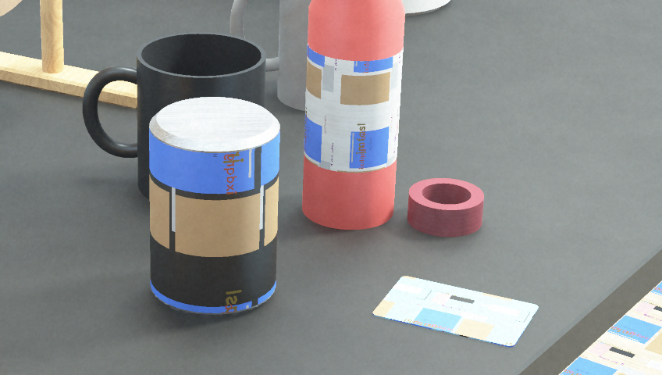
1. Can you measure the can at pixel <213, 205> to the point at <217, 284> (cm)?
5.0 centimeters.
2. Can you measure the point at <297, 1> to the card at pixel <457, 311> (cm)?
33.3 centimeters.
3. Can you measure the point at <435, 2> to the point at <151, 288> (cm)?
56.1 centimeters.
